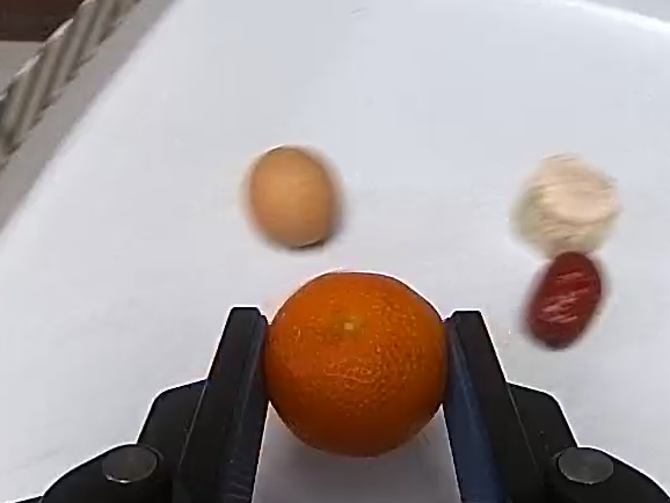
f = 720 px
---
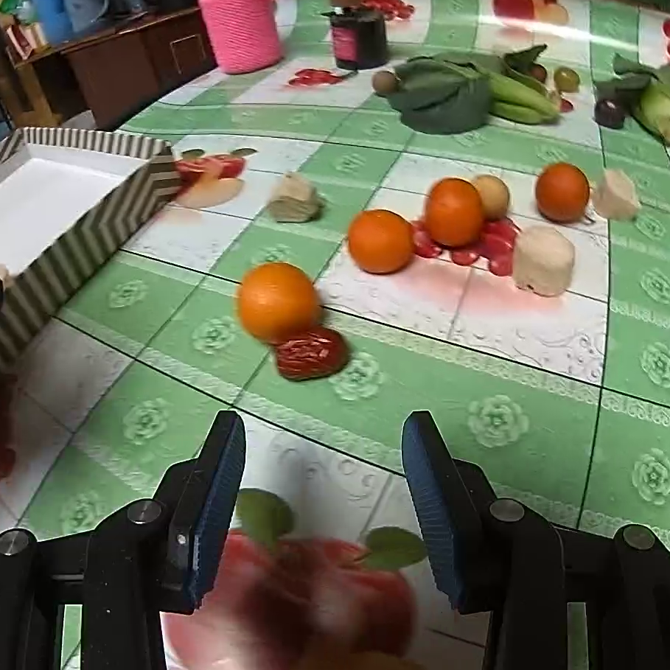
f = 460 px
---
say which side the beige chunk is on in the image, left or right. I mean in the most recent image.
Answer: right
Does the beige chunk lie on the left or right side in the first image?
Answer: right
